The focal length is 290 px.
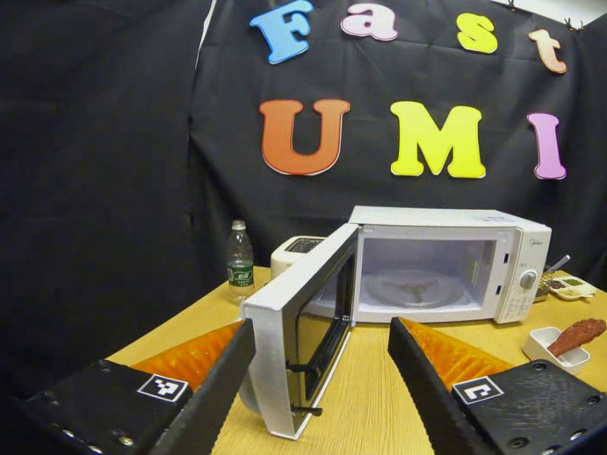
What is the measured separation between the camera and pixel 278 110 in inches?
34.08

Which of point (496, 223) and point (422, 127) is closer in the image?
point (496, 223)

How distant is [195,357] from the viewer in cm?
10.5

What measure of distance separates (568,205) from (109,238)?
1.56 meters

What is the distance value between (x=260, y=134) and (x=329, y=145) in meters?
0.24

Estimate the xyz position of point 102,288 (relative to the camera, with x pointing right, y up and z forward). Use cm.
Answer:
(-60.5, -22.4, 66.5)

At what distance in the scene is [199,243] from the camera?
96.3cm

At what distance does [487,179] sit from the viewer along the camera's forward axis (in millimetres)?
779

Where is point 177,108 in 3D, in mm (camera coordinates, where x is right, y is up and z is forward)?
(-439, 442, 805)

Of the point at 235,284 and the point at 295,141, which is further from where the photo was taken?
the point at 295,141

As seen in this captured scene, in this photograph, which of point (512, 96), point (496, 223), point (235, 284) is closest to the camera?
point (496, 223)

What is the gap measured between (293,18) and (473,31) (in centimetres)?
72.8

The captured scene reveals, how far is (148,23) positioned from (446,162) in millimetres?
1170

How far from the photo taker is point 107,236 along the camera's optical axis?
0.68 meters

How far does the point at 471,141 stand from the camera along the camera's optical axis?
0.78 meters

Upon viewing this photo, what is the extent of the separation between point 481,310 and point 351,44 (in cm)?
102.4

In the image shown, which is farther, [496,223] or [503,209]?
[503,209]

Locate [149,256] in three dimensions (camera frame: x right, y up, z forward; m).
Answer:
(-0.499, -0.116, 0.812)

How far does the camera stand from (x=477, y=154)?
0.78 metres

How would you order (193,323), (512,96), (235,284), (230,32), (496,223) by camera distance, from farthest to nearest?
(230,32)
(512,96)
(235,284)
(193,323)
(496,223)

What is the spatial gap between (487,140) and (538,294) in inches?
23.73

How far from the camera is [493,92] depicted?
722mm

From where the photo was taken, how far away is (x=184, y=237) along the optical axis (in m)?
0.92
